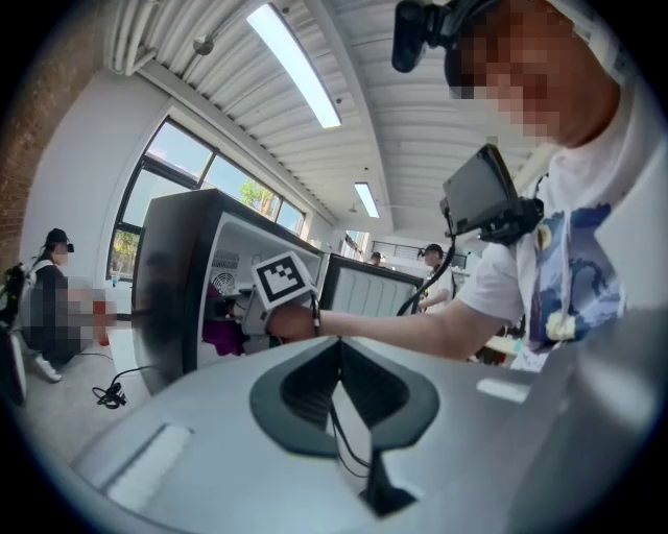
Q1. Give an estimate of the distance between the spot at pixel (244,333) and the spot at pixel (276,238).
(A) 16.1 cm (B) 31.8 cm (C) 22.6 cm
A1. (A)

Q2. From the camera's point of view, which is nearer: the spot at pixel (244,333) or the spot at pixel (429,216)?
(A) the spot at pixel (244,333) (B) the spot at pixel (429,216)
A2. (A)

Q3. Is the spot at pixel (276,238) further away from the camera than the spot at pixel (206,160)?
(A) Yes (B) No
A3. (B)

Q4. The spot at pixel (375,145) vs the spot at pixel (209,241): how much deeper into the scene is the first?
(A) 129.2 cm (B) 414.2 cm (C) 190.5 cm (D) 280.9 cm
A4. (A)

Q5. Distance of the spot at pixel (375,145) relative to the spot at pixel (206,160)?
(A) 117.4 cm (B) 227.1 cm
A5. (B)

